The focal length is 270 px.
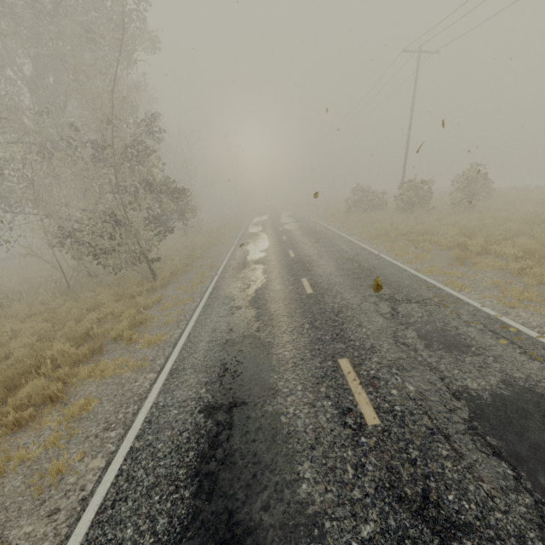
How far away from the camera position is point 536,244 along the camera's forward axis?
30.0 ft

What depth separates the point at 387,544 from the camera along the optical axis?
8.05 feet

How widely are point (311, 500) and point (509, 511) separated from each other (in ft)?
6.07

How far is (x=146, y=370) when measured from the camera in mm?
6238

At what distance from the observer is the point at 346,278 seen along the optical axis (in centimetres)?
927

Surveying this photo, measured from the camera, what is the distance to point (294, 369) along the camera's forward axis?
16.5ft

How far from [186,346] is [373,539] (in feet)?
17.1

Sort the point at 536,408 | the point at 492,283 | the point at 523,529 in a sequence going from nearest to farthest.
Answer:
the point at 523,529, the point at 536,408, the point at 492,283

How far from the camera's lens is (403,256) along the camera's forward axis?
446 inches

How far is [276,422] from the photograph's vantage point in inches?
155

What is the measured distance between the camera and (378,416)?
375 cm

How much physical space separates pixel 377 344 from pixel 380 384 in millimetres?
1158

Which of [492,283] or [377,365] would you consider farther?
[492,283]

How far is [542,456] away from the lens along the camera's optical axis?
2.97m

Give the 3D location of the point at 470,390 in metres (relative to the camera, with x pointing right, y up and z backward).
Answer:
(2.89, -1.72, -3.97)

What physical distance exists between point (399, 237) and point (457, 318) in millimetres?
9050

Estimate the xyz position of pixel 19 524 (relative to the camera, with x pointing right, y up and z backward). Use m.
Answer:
(-3.17, -3.15, -3.41)

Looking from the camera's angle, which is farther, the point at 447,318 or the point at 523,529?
the point at 447,318

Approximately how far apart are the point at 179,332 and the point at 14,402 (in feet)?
11.6

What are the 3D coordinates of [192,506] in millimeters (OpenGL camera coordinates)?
(-898, -2635, -3072)

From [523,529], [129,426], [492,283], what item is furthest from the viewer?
[492,283]

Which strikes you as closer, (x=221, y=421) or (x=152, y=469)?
(x=152, y=469)

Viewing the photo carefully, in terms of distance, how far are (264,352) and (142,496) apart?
3.01 metres
